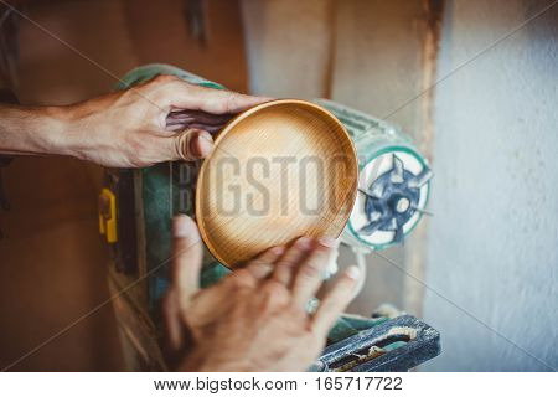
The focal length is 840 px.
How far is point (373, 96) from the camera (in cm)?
108.5
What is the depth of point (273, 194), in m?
0.745
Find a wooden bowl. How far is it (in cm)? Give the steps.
Pixel: (275, 180)
Edges: (203, 238), (342, 125)
Apparent size = √((342 − 203)² + (238 − 125)²) = 179 px
Real size ≈ 15.5 cm
Distance from the camera = focal length × real size ÷ apparent size = 840 × 15.5 ÷ 179 = 72.7 cm
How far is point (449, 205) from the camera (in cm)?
100.7
